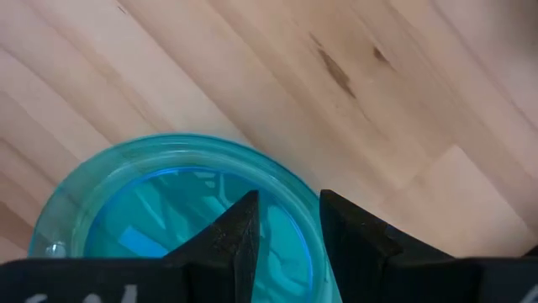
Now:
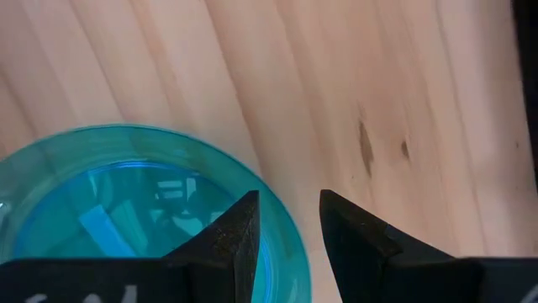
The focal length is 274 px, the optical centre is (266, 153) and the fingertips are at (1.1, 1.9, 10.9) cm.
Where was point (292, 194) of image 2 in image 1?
[296, 160]
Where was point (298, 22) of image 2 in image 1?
out of view
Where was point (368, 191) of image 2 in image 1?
[360, 113]
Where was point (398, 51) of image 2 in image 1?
out of view
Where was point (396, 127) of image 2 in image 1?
[359, 37]
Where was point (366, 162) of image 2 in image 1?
[343, 86]
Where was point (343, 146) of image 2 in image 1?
[313, 81]
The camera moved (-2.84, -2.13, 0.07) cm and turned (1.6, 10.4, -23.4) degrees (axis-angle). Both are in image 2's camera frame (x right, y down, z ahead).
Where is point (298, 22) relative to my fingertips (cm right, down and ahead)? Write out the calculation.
In image 1: out of view, so can't triangulate
Estimated depth ≈ 12.6 cm
Right of the camera = (x − centre x) × depth ÷ focal length = (298 − 266) × 12.6 ÷ 274 = 1.5 cm
Down from the camera = (y − centre y) × depth ÷ focal length = (22 − 153) × 12.6 ÷ 274 = -6.0 cm
Offset = (right, down, depth) − fingertips = (1.5, -6.0, 12.6) − (1.1, 1.9, 10.9) = (0.4, -7.9, 1.7) cm
Would closing now pinch that exact spot? no
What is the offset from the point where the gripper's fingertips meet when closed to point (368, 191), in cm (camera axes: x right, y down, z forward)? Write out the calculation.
In image 1: (360, 113)
Lens distortion: small
With the camera's turn undone = (360, 113) rotated by (-1.6, -10.4, 23.4) degrees = (314, 151)
Disparity in x = 314 − 368 = -54 px
Pixels from centre = 314 − 266 = 48 px
Depth = (focal length × move right − pixels from centre × move ahead) ÷ disparity = (274 × (-2.84) − 48 × 0.07) ÷ (-54) = (-778.16 − 3.36) ÷ (-54) = -781.52 ÷ (-54) = 14.5 cm
Right of the camera = (x − centre x) × depth ÷ focal length = (368 − 266) × 14.5 ÷ 274 = 5.4 cm
Down from the camera = (y − centre y) × depth ÷ focal length = (191 − 153) × 14.5 ÷ 274 = 2.0 cm
Offset = (right, down, depth) − fingertips = (5.4, 2.0, 14.5) − (1.1, 1.9, 10.9) = (4.3, 0.1, 3.6) cm
Would closing now pinch that exact spot? no
